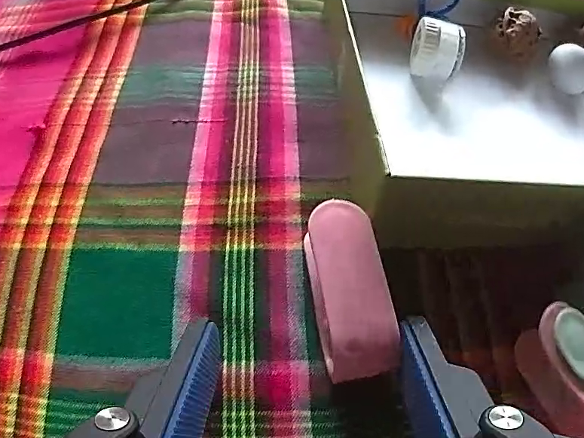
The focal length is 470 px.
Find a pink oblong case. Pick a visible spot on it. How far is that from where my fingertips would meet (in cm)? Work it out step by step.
Where the fingertips would meet: pixel (305, 331), depth ~ 13.1 cm
Pink oblong case: pixel (353, 294), depth ~ 11.6 cm
Forward = object depth - fingertip depth = 11.6 - 13.1 = -1.5 cm
Right of the fingertips ~ 1.2 cm
Down from the fingertips ~ -1.4 cm
Total distance = sqrt(forward**2 + right**2 + down**2) = sqrt((-1.5)**2 + 1.2**2 + (-1.4)**2) = 2.4 cm
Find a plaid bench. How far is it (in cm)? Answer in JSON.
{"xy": [96, 226], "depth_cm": 14.5}
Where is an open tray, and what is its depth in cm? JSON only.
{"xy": [571, 188], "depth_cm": 12.3}
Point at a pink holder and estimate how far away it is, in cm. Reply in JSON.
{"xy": [579, 377], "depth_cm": 10.7}
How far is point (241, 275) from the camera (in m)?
0.14
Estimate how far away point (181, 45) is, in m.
0.20
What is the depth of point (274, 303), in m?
0.14
